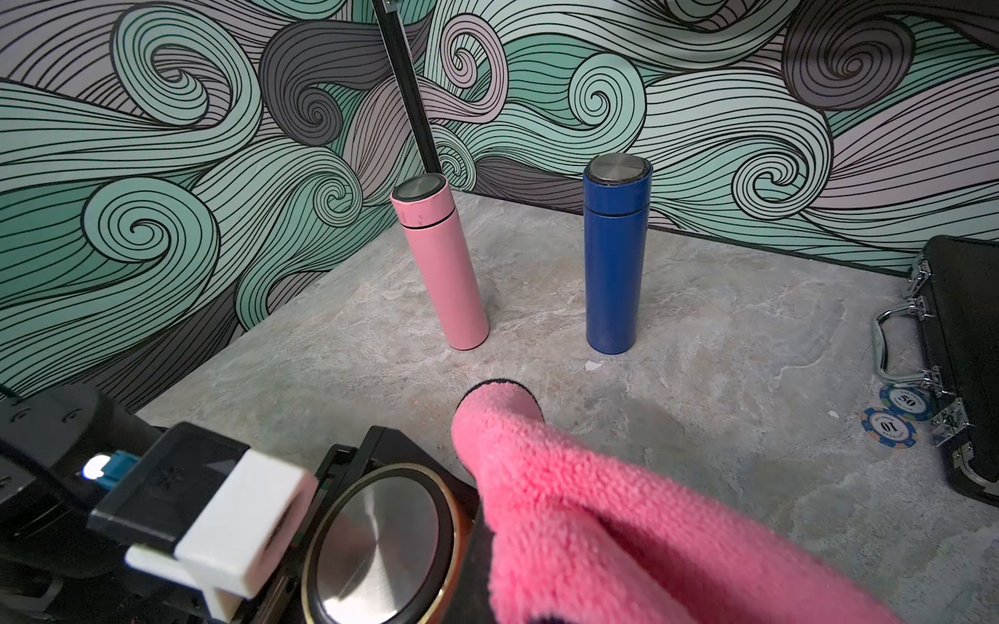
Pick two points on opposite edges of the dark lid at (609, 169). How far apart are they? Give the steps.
Physical span: about 5.8 cm
Edges: (586, 169), (650, 169)
Apparent span = 650 - 586 = 64 px
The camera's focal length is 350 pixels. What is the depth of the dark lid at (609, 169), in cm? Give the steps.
Distance = focal length * physical span / apparent span = 350 * 5.8 / 64 = 31.7 cm
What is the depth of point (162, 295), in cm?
56.9
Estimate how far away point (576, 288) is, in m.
0.565
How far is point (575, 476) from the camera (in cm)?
7.0
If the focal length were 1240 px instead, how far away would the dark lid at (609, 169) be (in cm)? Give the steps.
Distance = focal length * physical span / apparent span = 1240 * 5.8 / 64 = 112.4 cm
